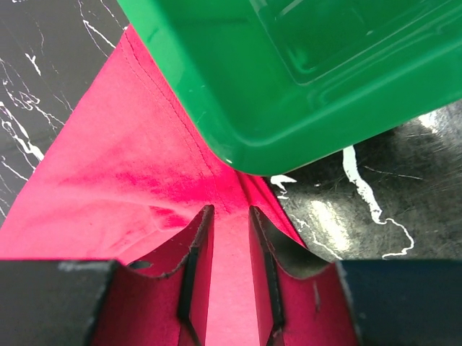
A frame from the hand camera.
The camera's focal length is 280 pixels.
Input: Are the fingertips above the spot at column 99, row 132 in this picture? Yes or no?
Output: No.
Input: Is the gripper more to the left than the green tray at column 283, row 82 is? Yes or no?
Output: Yes.
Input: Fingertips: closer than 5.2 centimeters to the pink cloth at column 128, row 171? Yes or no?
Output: No.
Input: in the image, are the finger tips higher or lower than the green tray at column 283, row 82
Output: The finger tips are lower in the image.
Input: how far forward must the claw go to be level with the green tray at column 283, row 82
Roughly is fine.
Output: About 1 inch.
